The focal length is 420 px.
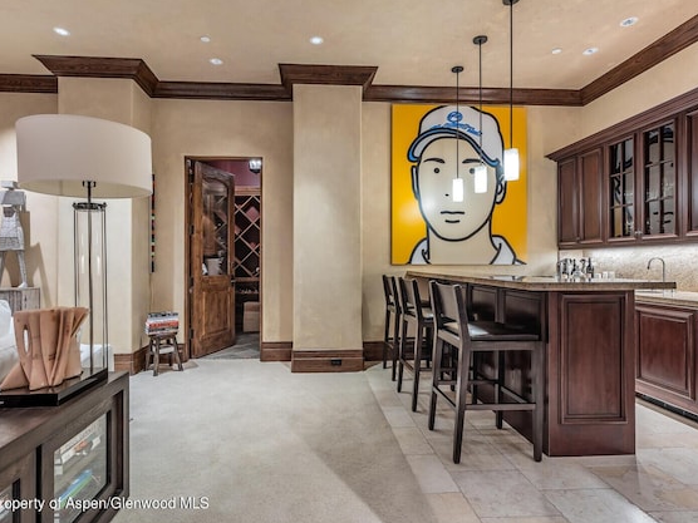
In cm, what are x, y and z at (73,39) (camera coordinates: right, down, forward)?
(-253, -203, 379)

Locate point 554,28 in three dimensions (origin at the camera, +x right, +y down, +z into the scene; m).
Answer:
(1.81, -2.06, 3.74)

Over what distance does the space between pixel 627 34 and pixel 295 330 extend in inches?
166

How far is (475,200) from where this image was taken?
16.7ft

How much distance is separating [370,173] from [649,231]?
2798 mm

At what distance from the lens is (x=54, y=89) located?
4.58 m

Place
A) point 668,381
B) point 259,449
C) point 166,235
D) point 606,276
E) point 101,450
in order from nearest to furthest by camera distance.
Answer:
point 101,450
point 259,449
point 668,381
point 606,276
point 166,235

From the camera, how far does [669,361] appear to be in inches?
123

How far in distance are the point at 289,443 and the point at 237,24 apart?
340cm

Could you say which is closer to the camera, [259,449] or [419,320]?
[259,449]

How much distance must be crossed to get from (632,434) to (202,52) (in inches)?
182

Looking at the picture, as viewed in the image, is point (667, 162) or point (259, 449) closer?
point (259, 449)

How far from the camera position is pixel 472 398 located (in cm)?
330

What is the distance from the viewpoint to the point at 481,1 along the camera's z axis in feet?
11.0

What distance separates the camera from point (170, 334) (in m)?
4.34

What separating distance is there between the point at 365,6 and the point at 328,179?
1.64 metres

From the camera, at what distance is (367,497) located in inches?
80.1

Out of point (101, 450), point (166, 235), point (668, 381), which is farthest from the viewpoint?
point (166, 235)

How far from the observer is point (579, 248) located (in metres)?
4.83

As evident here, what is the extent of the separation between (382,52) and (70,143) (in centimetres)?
330

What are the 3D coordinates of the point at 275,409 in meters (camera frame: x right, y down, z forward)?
(-0.57, 1.15, 3.25)

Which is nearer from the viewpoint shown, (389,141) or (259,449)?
(259,449)

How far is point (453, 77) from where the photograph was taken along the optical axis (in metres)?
4.71
